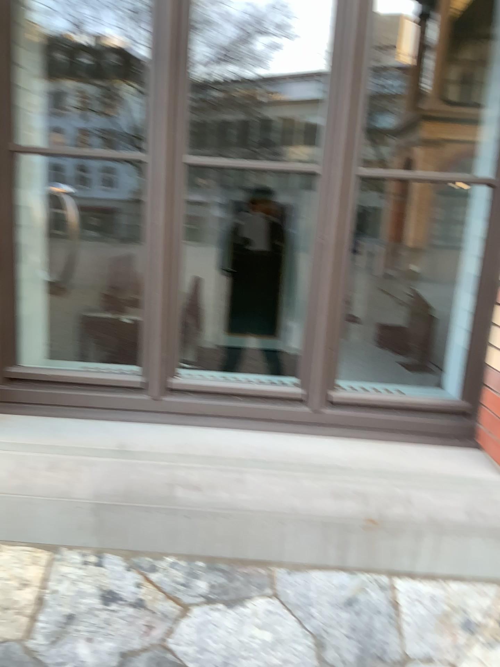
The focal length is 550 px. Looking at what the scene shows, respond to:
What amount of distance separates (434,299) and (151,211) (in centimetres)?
274

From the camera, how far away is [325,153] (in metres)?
1.78

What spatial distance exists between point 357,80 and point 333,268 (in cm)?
61

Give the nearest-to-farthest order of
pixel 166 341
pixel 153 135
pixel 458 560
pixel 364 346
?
pixel 458 560
pixel 153 135
pixel 166 341
pixel 364 346

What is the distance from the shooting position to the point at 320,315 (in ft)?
6.15

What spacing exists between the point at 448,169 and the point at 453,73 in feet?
2.17

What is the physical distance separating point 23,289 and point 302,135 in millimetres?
1089

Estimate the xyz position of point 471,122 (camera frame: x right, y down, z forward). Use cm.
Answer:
(165, -151, 408)

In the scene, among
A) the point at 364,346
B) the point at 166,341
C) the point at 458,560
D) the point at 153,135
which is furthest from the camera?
the point at 364,346

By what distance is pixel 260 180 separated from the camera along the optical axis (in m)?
1.86

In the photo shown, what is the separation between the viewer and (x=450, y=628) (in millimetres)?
1752

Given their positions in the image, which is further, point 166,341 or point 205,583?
point 166,341

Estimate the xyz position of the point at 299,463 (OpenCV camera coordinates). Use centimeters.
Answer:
(16, 44, 175)

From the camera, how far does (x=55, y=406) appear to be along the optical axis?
1.93 metres

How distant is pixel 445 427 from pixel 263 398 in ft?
2.19

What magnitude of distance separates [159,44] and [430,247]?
277 cm

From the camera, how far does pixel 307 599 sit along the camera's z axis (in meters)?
1.72

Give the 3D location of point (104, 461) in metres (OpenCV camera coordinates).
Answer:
(-0.46, 0.42, 1.73)

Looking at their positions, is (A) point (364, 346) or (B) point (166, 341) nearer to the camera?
(B) point (166, 341)

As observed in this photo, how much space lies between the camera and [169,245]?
73.2 inches

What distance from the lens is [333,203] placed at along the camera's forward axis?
1808 mm

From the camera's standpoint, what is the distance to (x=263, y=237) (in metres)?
1.88
